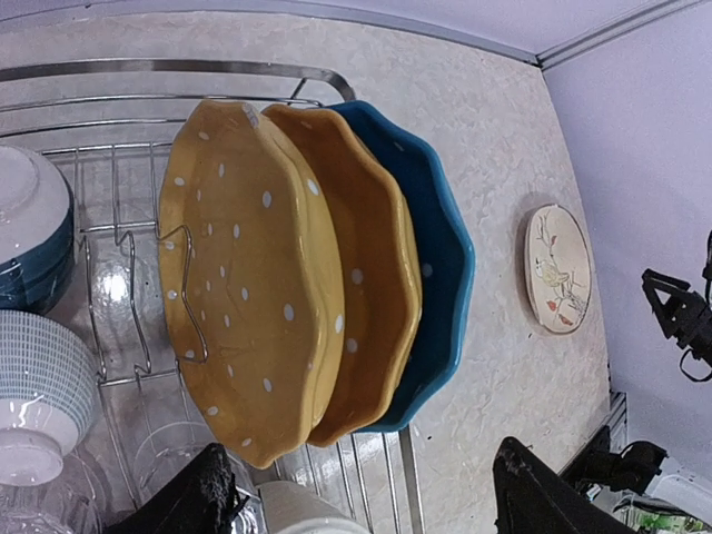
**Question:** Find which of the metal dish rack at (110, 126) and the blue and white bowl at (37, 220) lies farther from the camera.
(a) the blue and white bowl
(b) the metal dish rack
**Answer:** (b)

